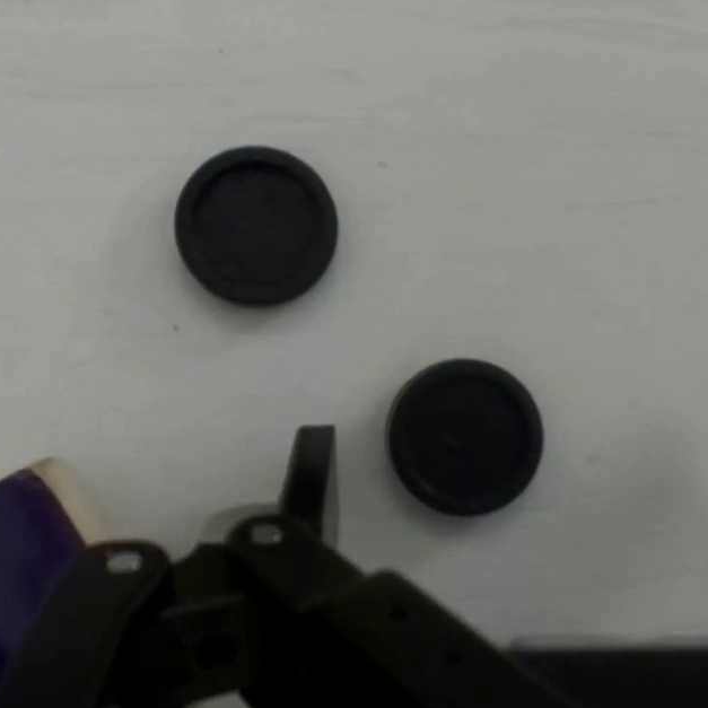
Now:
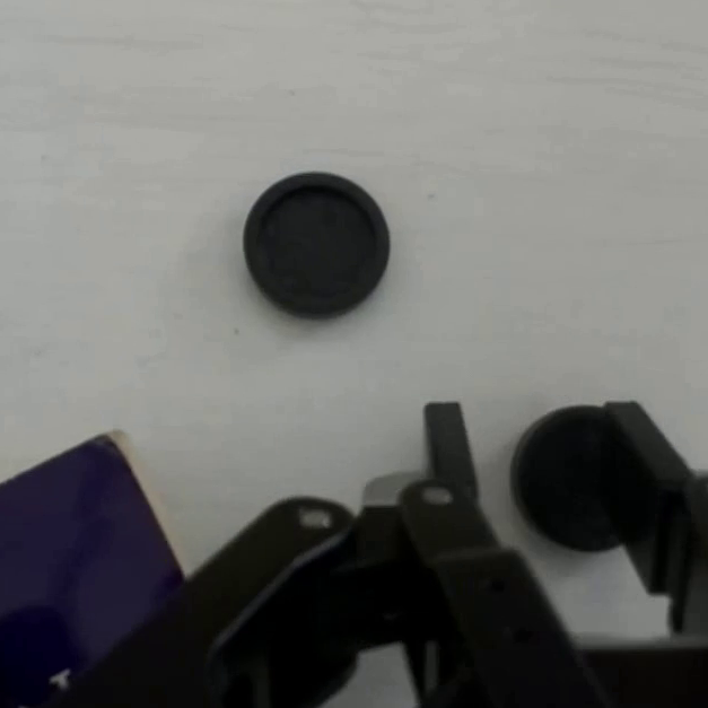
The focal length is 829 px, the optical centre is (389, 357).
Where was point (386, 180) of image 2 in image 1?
[330, 149]
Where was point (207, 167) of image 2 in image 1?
[129, 144]
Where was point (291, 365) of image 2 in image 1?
[237, 360]
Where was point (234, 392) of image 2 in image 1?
[176, 393]
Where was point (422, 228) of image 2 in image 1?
[373, 201]
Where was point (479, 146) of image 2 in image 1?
[432, 104]
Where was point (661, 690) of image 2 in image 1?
on the gripper
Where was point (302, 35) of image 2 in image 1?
out of view
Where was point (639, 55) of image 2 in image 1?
out of view
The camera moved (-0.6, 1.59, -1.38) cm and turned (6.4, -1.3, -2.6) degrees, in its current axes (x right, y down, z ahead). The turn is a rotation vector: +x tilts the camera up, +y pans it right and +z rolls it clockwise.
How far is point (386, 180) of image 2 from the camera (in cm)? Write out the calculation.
Same point in image 1: (330, 149)
Lens distortion: small
With the camera's turn undone = (330, 149) rotated by (-6.4, 1.3, 2.6) degrees = (357, 243)
Parallax in y = 243 - 180 = 63 px
Pixels from centre = 243 - 357 = -114 px
Depth = (focal length · move down - pixels from centre · move ahead) / parallax = (829 · 1.59 - (-114) · (-1.38)) / 63 = (1318.11 - 157.32) / 63 = 1160.79 / 63 = 18.4 cm
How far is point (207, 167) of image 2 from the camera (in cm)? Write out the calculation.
Same point in image 1: (129, 144)
Lens distortion: small
With the camera's turn undone = (129, 144) rotated by (-6.4, 1.3, 2.6) degrees = (163, 231)
Parallax in y = 231 - 167 = 64 px
Pixels from centre = 231 - 357 = -126 px
Depth = (focal length · move down - pixels from centre · move ahead) / parallax = (829 · 1.59 - (-126) · (-1.38)) / 64 = (1318.11 - 173.88) / 64 = 1144.23 / 64 = 17.9 cm
